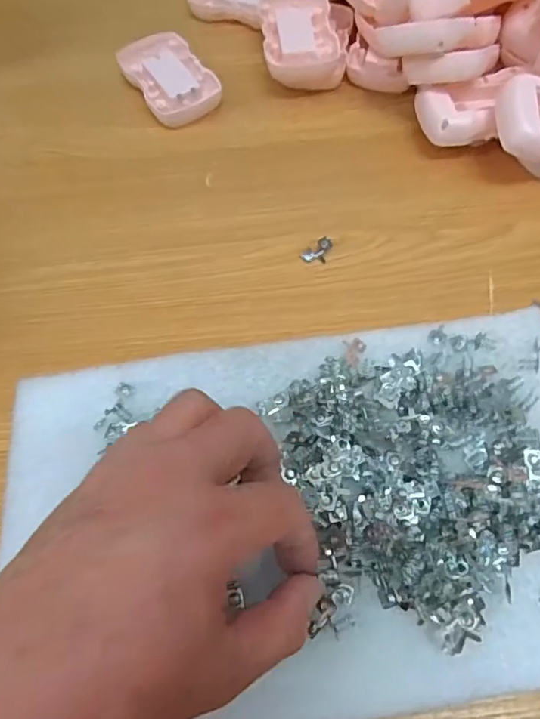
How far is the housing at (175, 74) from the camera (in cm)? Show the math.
Edge pixels: (141, 38), (202, 117)
Physical span ≈ 7.7 cm
Span in the image = sqrt((202 - 141)^2 + (117 - 38)^2) = 100 px
Focal length ≈ 540 px
Depth = focal length * physical span / span in the image = 540 * 7.7 / 100 = 41.6 cm
